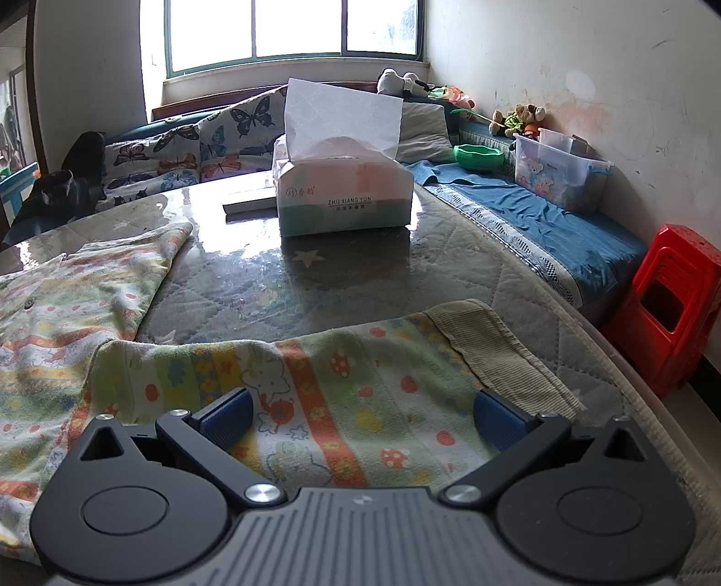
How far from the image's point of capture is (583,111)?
1.216 meters

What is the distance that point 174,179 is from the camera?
1.436 metres

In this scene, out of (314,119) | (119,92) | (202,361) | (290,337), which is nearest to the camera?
(202,361)

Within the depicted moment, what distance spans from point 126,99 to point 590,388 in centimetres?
227.9

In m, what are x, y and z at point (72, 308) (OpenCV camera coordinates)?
(-0.240, 0.009, 0.208)

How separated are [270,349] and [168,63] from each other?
2852mm

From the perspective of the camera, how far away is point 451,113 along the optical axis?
190.4 centimetres

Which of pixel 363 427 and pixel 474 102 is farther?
pixel 474 102

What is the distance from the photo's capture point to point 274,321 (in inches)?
8.13

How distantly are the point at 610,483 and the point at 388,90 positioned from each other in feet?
7.286

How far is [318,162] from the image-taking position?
0.279 meters

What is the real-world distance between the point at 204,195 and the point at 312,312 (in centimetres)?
31.4

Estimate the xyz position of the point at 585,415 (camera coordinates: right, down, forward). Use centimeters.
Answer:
(12.1, 6.3, 14.4)

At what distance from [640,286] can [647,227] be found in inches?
16.91

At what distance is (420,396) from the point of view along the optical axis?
16.0cm

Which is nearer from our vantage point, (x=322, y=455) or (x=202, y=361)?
(x=322, y=455)

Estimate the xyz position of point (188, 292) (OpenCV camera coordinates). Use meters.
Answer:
(-0.129, -0.002, 0.233)

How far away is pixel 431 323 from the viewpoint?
20.3 centimetres

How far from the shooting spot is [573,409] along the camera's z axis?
147mm

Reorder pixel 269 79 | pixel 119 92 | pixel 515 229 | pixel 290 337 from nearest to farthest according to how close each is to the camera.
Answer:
pixel 290 337
pixel 515 229
pixel 119 92
pixel 269 79

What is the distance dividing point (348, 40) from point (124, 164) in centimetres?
195.7

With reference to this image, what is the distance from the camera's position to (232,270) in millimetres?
256

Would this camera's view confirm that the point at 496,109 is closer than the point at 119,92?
No
